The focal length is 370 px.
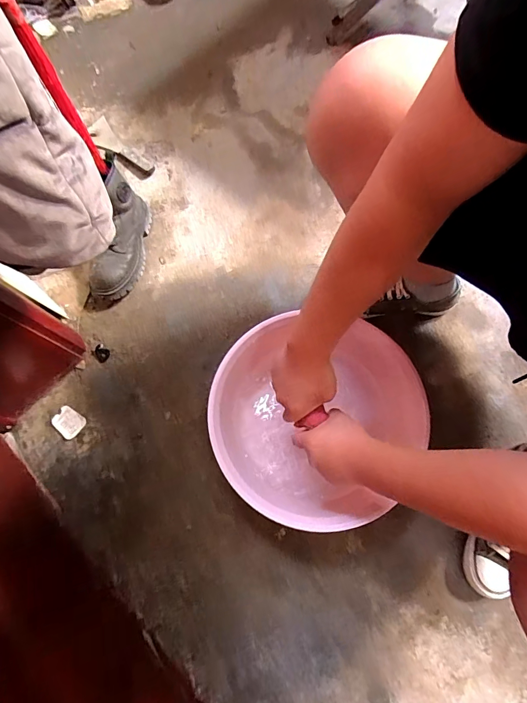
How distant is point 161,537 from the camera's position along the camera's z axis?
2.239 ft

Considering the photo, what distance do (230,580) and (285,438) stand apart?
268mm

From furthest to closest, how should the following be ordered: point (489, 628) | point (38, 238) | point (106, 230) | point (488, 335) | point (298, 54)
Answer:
point (298, 54) > point (488, 335) > point (489, 628) > point (106, 230) > point (38, 238)

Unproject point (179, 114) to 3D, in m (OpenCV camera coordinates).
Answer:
(-0.213, -0.603, 0.949)

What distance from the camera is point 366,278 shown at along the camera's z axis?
399 mm

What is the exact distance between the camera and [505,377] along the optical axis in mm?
751

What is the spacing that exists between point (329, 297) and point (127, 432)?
51.8 centimetres

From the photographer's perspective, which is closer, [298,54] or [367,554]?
[367,554]

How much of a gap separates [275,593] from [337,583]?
0.111 meters

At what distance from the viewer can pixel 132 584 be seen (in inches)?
25.88

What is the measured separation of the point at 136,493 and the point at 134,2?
1261 mm

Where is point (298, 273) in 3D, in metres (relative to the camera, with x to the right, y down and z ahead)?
(0.078, -0.174, 0.833)

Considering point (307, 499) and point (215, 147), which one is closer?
point (307, 499)

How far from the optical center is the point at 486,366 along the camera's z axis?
0.765 meters

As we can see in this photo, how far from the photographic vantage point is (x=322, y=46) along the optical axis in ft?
3.425

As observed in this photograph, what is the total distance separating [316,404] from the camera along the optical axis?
1.839ft

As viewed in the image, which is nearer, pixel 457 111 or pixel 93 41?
pixel 457 111

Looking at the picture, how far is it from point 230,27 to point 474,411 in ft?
3.881

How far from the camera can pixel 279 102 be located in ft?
3.173

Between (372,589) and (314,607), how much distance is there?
105 millimetres

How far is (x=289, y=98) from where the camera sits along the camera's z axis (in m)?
0.966

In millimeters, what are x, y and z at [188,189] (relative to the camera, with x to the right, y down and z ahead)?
(-180, -388, 895)

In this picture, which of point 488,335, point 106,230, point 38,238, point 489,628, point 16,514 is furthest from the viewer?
point 16,514
